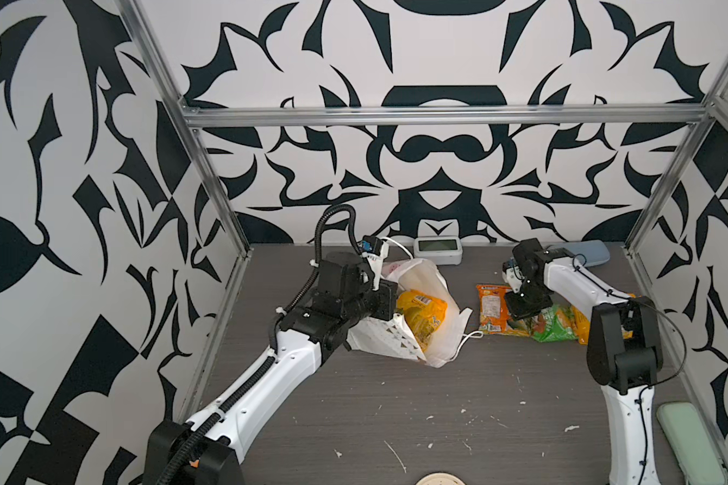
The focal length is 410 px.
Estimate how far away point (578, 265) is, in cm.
75.8
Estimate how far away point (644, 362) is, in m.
0.63
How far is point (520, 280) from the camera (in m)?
0.96
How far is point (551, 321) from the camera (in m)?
1.03
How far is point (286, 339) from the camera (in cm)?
55.9
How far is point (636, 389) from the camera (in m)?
0.62
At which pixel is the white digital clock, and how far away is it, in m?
(442, 248), 1.294 m
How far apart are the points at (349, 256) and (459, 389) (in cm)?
45.1
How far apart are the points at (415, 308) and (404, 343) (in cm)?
14.0
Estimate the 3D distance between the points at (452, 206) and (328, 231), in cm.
37.8
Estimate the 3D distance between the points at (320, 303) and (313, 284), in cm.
3.2
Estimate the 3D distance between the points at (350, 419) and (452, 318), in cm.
31.6
